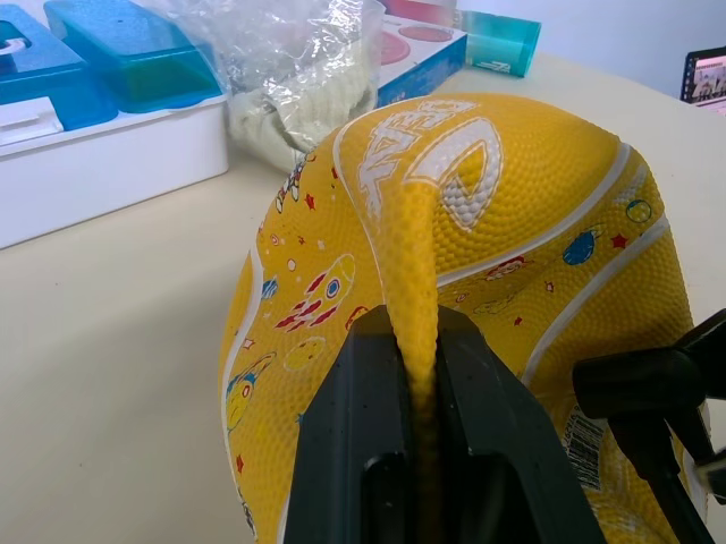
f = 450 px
The depth of pixel column 241, row 363 is six inches.
The segment joining pixel column 38, row 198 and pixel column 507, row 396 has a length of twelve inches.
From the camera's viewpoint, the closer of pixel column 514, row 324 and pixel column 38, row 198 is pixel column 514, row 324.
Looking through the camera, pixel column 436, row 460 is about three inches away.
